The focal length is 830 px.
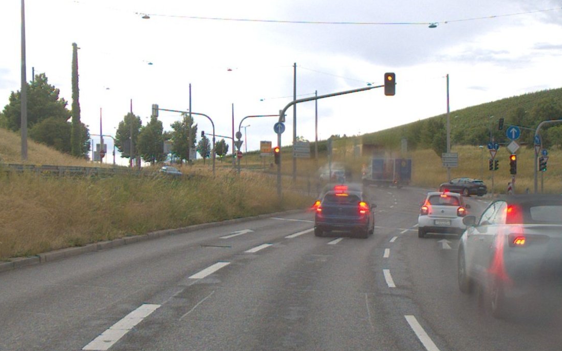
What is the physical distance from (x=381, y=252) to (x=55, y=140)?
203 ft

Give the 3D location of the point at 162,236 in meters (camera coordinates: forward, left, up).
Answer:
(23.54, 3.36, -1.66)

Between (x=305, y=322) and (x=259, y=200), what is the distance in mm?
27288

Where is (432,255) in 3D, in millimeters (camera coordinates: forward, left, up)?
(19478, -3560, -1804)

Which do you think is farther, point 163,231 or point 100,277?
point 163,231

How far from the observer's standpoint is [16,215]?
15714mm

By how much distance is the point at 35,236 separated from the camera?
16309 mm

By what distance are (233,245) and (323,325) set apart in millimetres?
12364

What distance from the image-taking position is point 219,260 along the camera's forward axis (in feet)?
54.7

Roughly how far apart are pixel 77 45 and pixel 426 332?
68.6m

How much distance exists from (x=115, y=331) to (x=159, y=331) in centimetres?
46

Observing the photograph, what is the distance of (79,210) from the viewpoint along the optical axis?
798 inches

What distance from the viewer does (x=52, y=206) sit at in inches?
754

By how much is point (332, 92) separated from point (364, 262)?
25.0 meters

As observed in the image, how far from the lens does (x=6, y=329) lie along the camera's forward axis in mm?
8650

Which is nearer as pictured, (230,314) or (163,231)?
(230,314)

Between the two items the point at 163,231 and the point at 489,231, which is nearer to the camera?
the point at 489,231

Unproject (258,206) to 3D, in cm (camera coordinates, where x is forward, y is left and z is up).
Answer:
(3791, 103, -134)

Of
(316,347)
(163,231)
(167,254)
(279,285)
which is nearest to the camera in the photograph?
(316,347)

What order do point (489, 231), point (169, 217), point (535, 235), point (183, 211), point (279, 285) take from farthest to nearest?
point (183, 211)
point (169, 217)
point (279, 285)
point (489, 231)
point (535, 235)

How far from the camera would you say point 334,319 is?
9.88 meters

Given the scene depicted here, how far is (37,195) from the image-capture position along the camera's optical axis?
19859mm

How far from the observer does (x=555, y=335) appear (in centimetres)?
920
